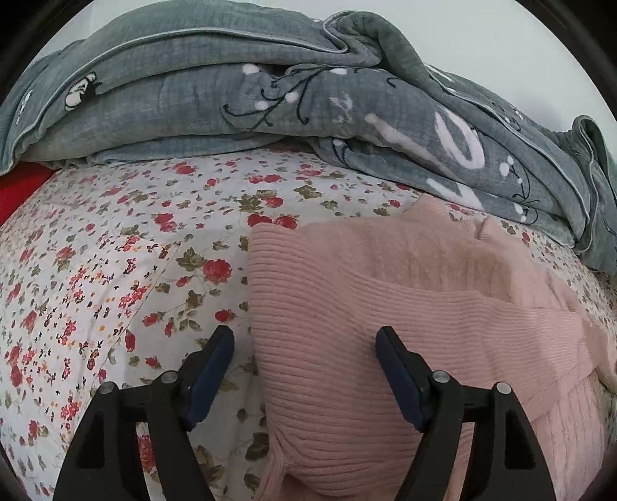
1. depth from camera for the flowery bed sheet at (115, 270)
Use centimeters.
13.1 centimeters
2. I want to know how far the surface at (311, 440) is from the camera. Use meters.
0.080 meters
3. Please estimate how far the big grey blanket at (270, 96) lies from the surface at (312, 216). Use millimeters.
150 millimeters
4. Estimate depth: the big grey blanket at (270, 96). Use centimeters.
20.9 centimeters
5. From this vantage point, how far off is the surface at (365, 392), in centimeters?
9.5 centimeters
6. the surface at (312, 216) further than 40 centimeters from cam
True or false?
False
